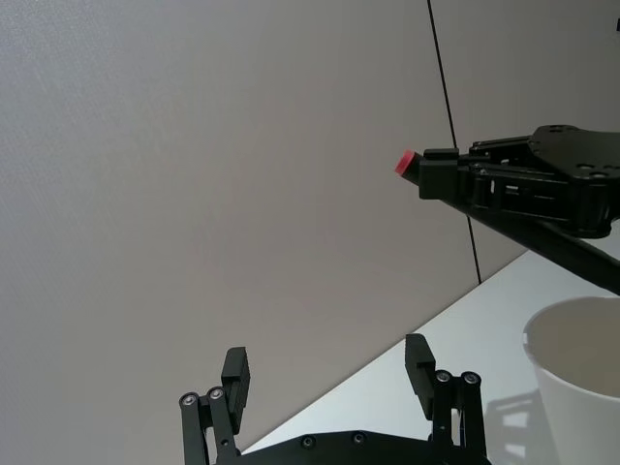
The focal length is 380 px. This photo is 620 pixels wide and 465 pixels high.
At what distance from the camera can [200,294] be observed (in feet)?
1.04

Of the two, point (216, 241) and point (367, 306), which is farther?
point (367, 306)

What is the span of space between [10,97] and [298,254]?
243mm

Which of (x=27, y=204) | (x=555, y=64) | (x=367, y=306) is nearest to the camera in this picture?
(x=27, y=204)

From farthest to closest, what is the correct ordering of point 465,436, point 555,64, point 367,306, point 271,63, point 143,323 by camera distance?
point 555,64, point 367,306, point 271,63, point 143,323, point 465,436

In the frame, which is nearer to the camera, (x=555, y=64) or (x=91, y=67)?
(x=91, y=67)

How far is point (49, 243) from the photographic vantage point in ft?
0.85

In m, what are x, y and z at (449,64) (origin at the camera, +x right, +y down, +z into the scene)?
(0.158, -0.186, 0.436)

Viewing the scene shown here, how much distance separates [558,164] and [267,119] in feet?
0.76

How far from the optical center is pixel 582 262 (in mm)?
175

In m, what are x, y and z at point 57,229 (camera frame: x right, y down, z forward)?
(-0.176, 0.002, 0.262)

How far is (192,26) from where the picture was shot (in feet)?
0.96

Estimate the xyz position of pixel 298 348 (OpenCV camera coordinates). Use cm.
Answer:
(-1.3, 11.9, 37.3)

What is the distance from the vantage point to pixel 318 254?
373 millimetres

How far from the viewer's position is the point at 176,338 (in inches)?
12.27

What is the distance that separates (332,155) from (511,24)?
32.0 centimetres

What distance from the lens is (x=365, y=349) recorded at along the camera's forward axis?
0.42 m

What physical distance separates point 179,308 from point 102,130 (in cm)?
14.7

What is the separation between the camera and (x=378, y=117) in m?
0.39

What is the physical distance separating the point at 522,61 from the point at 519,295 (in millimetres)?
307

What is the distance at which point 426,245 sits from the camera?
449mm

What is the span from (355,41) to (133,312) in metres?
0.31

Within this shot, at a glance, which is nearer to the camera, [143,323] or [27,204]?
[27,204]
